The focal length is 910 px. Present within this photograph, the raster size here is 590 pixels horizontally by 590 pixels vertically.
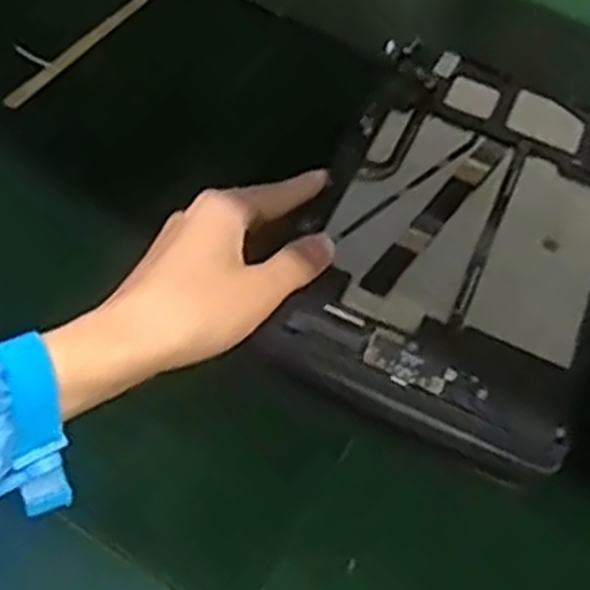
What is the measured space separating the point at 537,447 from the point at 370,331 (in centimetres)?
8.7

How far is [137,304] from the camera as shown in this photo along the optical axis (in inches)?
14.74

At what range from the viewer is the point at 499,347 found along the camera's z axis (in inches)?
17.19

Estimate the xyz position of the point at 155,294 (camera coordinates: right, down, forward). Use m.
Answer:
(-0.058, 0.000, 0.379)

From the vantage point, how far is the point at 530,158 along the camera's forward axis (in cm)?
51.7

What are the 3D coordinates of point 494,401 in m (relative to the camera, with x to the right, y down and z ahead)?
(0.088, 0.047, 0.420)

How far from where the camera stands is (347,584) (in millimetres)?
420

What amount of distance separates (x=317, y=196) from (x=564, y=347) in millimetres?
140

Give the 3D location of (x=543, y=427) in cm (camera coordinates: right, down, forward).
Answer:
(10.8, 5.7, 41.5)

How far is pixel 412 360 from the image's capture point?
424 mm

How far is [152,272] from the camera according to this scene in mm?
385

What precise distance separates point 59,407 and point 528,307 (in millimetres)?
230

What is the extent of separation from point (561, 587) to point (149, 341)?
0.216 m

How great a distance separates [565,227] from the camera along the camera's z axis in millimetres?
492

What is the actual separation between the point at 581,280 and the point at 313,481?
0.169 m

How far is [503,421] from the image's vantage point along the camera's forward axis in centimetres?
41.5

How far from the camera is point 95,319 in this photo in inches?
14.49

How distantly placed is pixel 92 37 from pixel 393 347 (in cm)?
34.6
